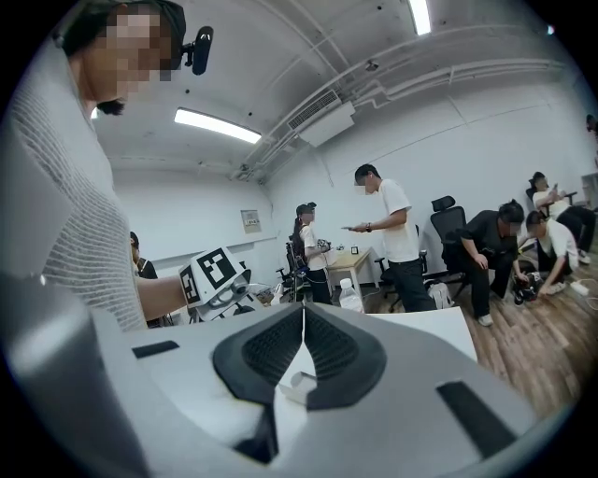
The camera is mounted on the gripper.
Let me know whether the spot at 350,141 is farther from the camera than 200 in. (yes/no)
No.
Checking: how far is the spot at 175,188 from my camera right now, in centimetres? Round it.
About 200 cm.
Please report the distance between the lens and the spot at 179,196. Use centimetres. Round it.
206 cm or so.
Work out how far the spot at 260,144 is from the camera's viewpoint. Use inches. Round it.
Roughly 86 in.
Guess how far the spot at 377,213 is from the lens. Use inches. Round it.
I'd say 88 in.
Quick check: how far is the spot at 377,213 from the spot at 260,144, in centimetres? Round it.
About 238 cm apart.
